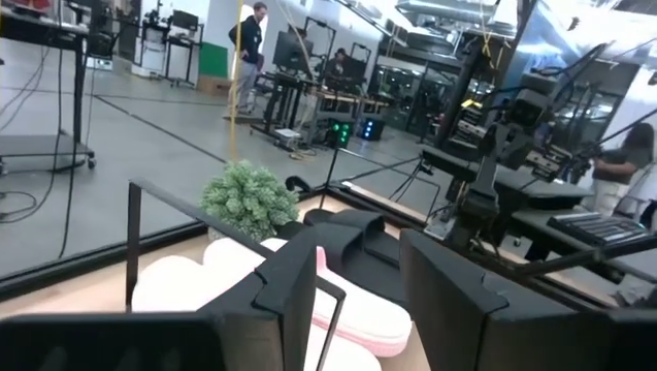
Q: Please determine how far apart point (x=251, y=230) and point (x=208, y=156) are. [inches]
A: 127.9 inches.
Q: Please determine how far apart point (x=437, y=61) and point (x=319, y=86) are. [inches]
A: 65.3 inches.
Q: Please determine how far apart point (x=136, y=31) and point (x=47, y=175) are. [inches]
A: 148.4 inches.
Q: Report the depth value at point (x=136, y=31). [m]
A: 5.153 meters.
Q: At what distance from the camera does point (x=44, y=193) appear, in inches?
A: 83.7 inches.
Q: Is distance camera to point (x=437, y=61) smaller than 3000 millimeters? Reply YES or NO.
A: NO.
